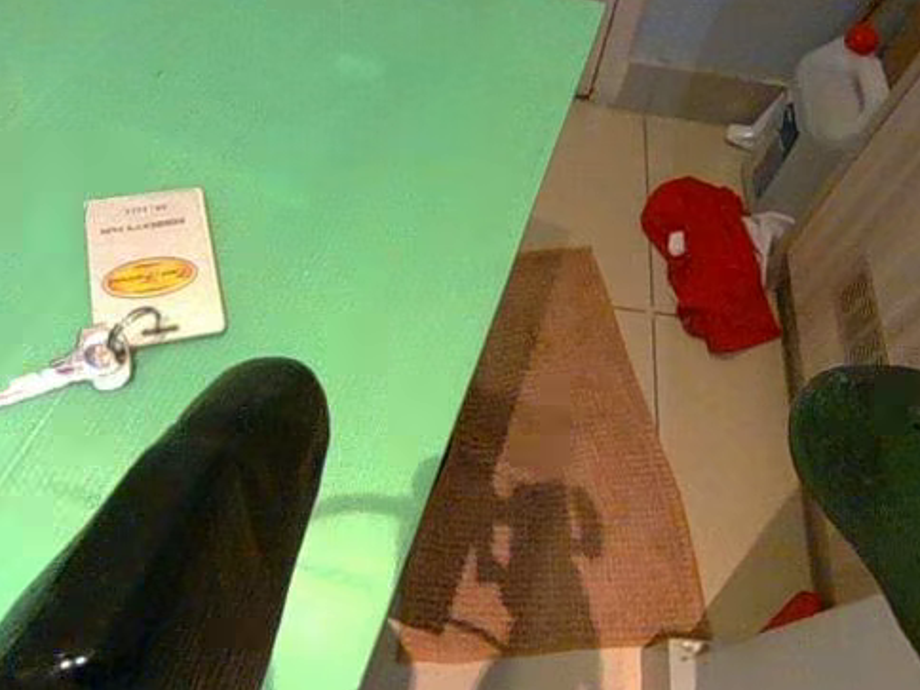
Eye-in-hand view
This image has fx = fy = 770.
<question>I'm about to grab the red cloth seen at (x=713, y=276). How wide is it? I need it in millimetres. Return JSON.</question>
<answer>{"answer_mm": 112}</answer>
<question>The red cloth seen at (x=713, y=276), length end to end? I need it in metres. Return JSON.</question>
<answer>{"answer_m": 0.243}</answer>
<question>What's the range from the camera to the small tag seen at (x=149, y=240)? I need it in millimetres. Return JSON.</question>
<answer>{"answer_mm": 334}</answer>
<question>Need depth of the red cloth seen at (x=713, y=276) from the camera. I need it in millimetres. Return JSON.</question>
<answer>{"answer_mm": 961}</answer>
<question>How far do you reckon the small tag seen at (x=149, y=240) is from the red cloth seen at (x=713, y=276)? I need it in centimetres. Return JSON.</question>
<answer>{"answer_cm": 75.3}</answer>
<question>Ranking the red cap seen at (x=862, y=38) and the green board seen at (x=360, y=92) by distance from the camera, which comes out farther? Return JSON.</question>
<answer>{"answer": "red cap"}</answer>
